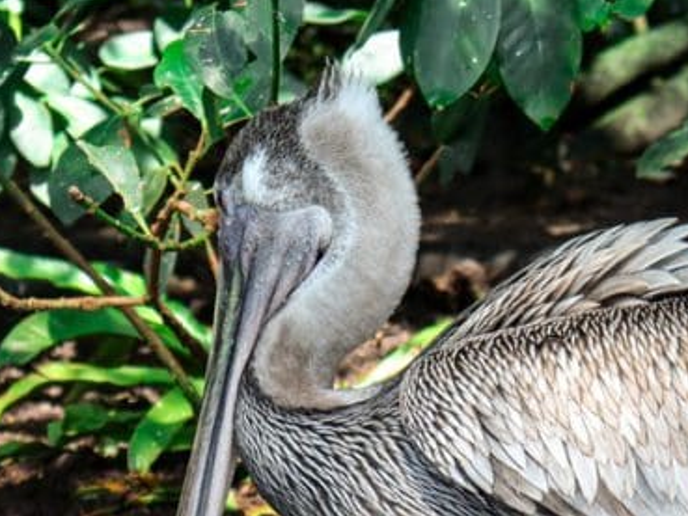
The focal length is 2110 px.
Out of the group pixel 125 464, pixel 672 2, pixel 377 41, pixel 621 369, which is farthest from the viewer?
pixel 672 2

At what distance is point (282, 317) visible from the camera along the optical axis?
4472 mm

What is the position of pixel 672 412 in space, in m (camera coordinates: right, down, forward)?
(0.66, 0.31, 4.19)

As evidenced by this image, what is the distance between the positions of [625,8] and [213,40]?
100 cm

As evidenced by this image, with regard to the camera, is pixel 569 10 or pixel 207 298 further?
pixel 207 298

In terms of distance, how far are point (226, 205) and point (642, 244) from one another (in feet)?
2.94

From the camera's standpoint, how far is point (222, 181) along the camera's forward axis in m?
4.59

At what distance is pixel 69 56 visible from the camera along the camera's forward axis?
18.4 ft

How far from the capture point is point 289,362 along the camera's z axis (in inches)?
176

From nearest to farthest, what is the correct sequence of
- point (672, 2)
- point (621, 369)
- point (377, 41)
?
1. point (621, 369)
2. point (377, 41)
3. point (672, 2)

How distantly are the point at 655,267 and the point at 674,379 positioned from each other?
30 centimetres

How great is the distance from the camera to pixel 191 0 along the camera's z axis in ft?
19.2

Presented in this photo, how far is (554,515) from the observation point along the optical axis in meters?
4.16

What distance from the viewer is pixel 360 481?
4286 mm

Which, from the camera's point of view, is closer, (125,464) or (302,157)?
(302,157)

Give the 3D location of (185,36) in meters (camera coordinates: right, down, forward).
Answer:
(-0.35, -0.49, 4.73)

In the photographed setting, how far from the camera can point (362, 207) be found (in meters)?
4.49

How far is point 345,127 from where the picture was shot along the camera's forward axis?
4.51 metres

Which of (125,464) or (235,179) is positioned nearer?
(235,179)

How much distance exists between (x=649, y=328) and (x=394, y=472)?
0.59 metres

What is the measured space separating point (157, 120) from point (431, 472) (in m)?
1.87

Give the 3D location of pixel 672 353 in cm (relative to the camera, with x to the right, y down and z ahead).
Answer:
(66, 19, 423)

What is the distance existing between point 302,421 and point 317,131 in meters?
0.62
